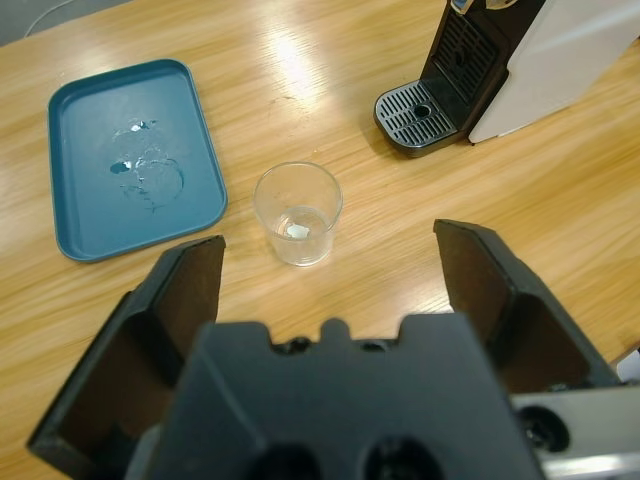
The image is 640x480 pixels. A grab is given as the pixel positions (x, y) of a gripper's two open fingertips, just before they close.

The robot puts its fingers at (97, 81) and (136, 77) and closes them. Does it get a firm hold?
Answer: No

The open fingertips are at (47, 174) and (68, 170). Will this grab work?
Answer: Yes

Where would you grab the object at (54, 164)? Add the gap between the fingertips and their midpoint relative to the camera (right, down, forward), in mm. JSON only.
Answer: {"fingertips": [[45, 178], [71, 170]], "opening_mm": 28, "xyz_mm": [-294, -93, 320]}

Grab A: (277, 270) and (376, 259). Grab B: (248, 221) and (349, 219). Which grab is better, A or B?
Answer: B

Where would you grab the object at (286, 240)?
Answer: [[248, 217], [348, 209]]

